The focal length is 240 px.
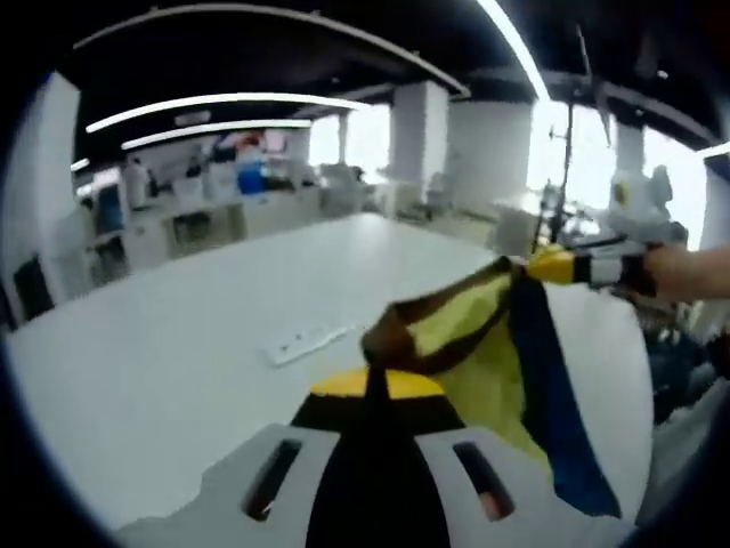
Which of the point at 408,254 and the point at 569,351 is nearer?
the point at 569,351

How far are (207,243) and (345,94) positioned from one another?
14.527 feet

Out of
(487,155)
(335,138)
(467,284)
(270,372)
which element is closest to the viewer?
(467,284)

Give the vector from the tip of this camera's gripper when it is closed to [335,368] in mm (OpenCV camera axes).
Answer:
(-52, 93, 196)

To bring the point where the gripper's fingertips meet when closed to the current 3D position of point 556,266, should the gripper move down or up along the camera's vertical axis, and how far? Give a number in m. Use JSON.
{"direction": "up", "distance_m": 0.050}

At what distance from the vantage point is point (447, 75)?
307.1 centimetres

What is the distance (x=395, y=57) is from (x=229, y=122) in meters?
5.165

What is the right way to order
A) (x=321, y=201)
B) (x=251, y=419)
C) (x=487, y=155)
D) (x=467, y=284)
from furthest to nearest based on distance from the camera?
(x=487, y=155)
(x=321, y=201)
(x=251, y=419)
(x=467, y=284)

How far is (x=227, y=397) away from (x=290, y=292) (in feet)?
0.911

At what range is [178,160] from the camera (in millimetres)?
4984

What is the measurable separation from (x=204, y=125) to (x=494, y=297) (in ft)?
24.665

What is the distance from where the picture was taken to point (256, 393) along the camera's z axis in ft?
0.855

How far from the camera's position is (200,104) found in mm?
3306

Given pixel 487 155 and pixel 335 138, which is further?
pixel 335 138

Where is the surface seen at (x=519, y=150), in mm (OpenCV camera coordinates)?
(2770, -2226, 3656)

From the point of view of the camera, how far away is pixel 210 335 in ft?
1.134

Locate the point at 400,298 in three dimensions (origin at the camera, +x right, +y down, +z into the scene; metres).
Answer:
(0.053, 0.065, 0.490)

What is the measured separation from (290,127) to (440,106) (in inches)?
202.45

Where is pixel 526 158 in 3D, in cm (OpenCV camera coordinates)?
(288.4, -206.1, 362.7)

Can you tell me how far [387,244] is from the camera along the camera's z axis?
77.8 cm

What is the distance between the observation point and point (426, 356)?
13.2 centimetres

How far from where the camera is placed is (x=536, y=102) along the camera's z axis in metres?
3.006

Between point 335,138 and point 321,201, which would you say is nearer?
point 321,201

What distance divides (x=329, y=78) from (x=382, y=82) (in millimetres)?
1131

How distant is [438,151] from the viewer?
4033mm

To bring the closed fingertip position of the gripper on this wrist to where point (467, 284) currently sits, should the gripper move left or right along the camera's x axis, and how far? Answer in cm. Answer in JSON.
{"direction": "right", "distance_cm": 7.5}

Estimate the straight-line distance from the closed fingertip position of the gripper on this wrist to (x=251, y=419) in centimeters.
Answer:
22.2
